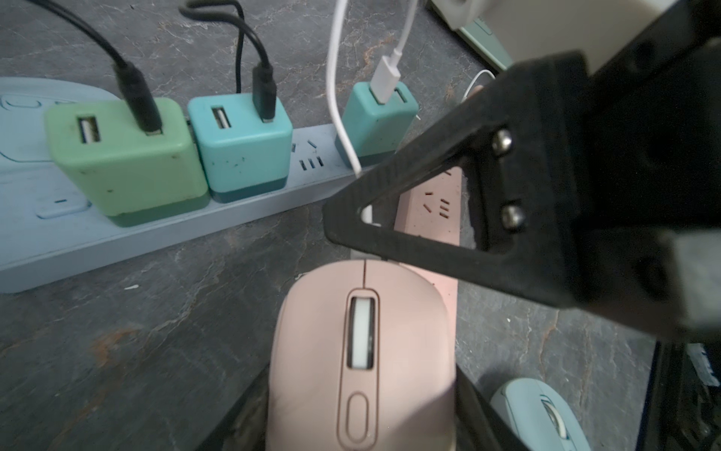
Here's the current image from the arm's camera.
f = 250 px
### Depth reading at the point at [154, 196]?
10.9 cm.

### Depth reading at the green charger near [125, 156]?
8.9 cm.

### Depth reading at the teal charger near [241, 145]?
10.9 cm.

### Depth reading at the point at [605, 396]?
20.8 cm.

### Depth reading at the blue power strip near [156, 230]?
12.6 cm.

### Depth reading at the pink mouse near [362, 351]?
7.5 cm.

